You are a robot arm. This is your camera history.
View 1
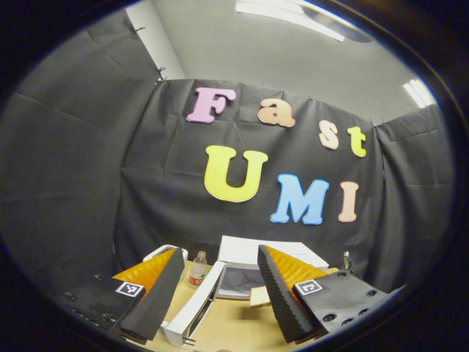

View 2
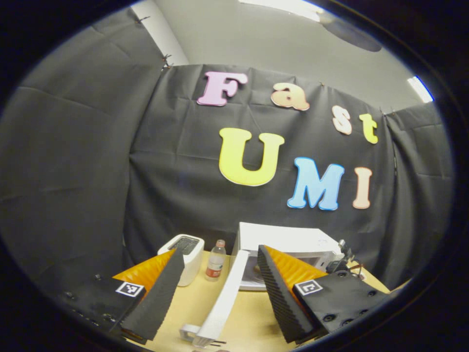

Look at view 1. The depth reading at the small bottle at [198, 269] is 20 inches.
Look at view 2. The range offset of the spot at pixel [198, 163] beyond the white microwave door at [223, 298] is 23 inches.
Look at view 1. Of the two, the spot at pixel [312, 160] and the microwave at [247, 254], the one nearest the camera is the microwave at [247, 254].
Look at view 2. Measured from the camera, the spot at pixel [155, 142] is 30 inches away.
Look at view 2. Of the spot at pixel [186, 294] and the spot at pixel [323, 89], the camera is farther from the spot at pixel [323, 89].
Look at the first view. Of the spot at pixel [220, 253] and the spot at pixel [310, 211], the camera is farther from the spot at pixel [310, 211].
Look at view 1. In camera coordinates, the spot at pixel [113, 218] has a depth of 26 inches.
